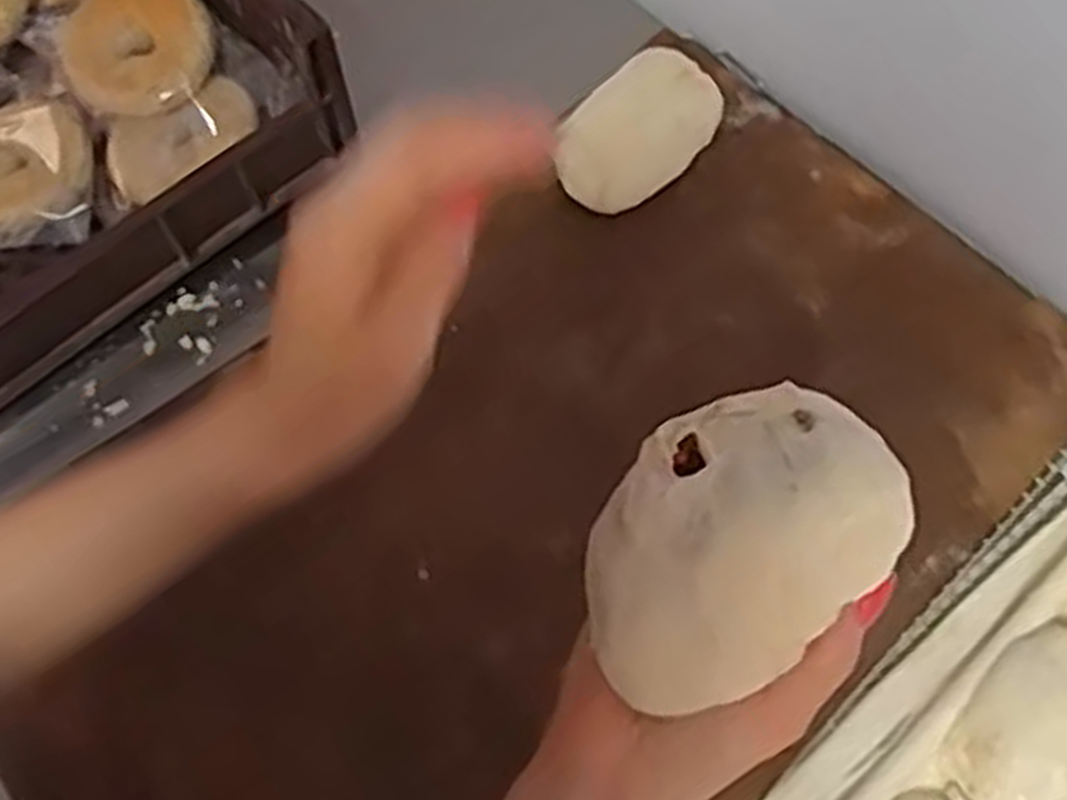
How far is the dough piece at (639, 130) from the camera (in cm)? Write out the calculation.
Edges: (570, 198), (701, 68)
Real span ~ 13.4 cm
Apparent span = sqrt((701 - 570)**2 + (198 - 68)**2) = 185 px
Focal length ~ 1100 px
Depth = focal length * real span / apparent span = 1100 * 13.4 / 185 = 79.7 cm
